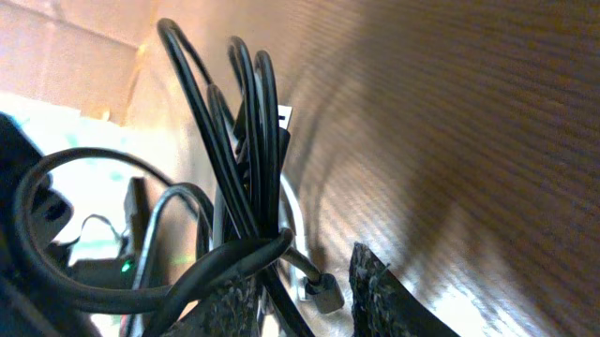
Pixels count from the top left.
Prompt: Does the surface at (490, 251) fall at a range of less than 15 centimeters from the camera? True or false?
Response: True.

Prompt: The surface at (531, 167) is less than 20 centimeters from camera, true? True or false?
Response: True.

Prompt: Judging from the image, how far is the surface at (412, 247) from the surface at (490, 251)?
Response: 3.0 centimeters.

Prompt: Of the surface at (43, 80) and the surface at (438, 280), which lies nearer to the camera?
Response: The surface at (438, 280).

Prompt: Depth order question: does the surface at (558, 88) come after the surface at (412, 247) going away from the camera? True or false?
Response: False.

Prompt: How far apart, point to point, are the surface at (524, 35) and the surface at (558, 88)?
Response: 2.4 centimeters.

